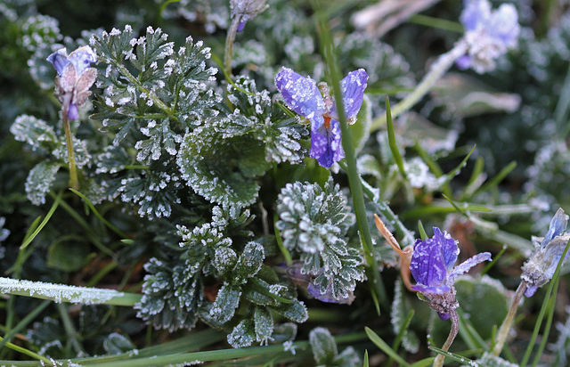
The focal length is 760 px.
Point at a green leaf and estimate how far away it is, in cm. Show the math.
Location: (362, 125)
Edge pixels: (356, 153), (367, 94)
Size in the image = sqrt((367 - 356)**2 + (153 - 94)**2) = 60 px
Real size ~ 1.3 cm
Depth = focal length * real size / size in the image = 760 * 1.3 / 60 = 16.5 cm
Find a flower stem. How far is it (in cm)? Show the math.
Location: (425, 83)
Edge pixels: (372, 130), (466, 43)
Size in the image = sqrt((466 - 372)**2 + (130 - 43)**2) = 128 px
Real size ~ 3.1 cm
Depth = focal length * real size / size in the image = 760 * 3.1 / 128 = 18.4 cm
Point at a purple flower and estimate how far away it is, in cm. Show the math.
Location: (322, 110)
Edge pixels: (289, 69), (343, 158)
Size in the image = sqrt((343 - 289)**2 + (158 - 69)**2) = 104 px
Real size ~ 1.9 cm
Depth = focal length * real size / size in the image = 760 * 1.9 / 104 = 13.9 cm
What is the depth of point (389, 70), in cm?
19.9
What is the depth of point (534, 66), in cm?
22.1
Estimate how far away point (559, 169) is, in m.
0.204
